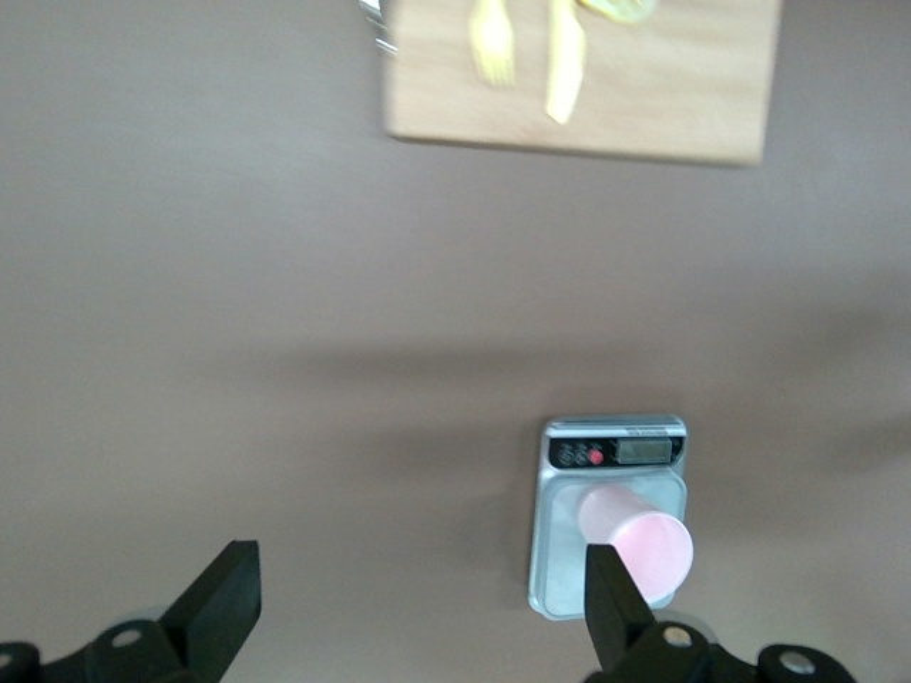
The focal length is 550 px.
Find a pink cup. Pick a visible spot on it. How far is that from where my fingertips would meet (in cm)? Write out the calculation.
Where the fingertips would meet: pixel (425, 556), depth ≈ 16.4 cm
Pink cup: pixel (652, 541), depth ≈ 43.7 cm
Ahead = object depth − fingertip depth = 43.7 − 16.4 = 27.3 cm
Right of the fingertips ≈ 16.4 cm
Down from the fingertips ≈ 9.2 cm
Distance = √(ahead² + right² + down²) = √(27.3² + 16.4² + 9.2²) = 33.1 cm
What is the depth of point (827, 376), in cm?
57.7
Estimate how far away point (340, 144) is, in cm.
44.0
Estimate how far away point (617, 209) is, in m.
0.496
